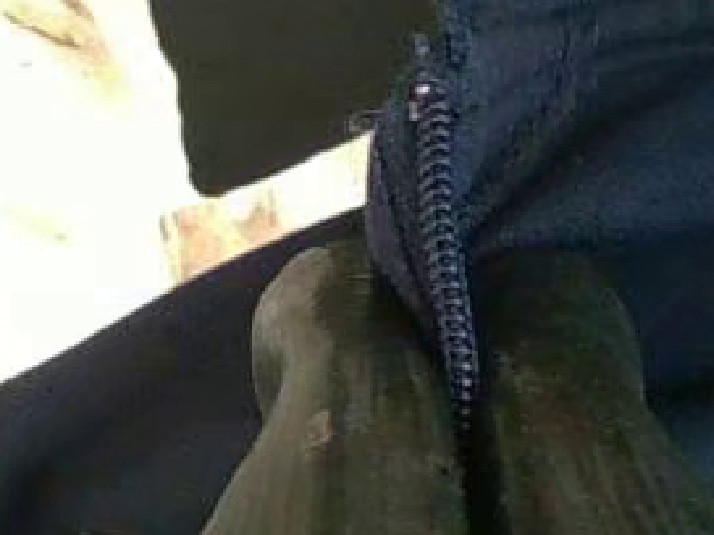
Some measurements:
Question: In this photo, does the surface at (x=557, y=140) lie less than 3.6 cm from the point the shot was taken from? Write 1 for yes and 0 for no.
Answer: 0

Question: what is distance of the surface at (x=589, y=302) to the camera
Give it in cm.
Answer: 7.4 cm

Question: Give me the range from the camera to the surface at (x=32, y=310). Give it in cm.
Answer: 88.2 cm

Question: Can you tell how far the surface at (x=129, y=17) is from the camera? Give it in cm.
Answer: 113.7 cm

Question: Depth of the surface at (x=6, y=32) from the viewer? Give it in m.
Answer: 0.980 m

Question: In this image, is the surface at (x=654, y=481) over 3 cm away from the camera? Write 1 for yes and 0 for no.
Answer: 1

